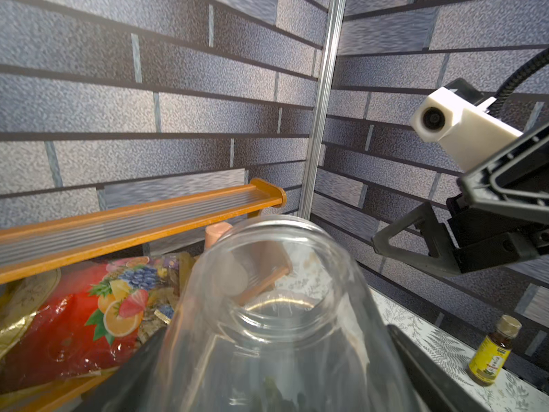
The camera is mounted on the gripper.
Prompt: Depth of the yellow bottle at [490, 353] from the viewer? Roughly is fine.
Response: Close to 466 millimeters.

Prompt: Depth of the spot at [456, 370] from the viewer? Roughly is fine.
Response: Close to 513 millimeters.

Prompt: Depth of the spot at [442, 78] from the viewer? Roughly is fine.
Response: Close to 560 millimeters.

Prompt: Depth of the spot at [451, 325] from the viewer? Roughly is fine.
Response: Close to 653 millimeters.

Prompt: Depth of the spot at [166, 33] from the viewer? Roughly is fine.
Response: Close to 437 millimeters.

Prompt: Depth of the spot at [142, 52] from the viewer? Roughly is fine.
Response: Close to 420 millimeters.

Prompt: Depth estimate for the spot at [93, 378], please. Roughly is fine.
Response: It's roughly 264 millimeters from the lens.

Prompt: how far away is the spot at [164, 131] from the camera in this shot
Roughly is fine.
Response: The depth is 490 millimeters.

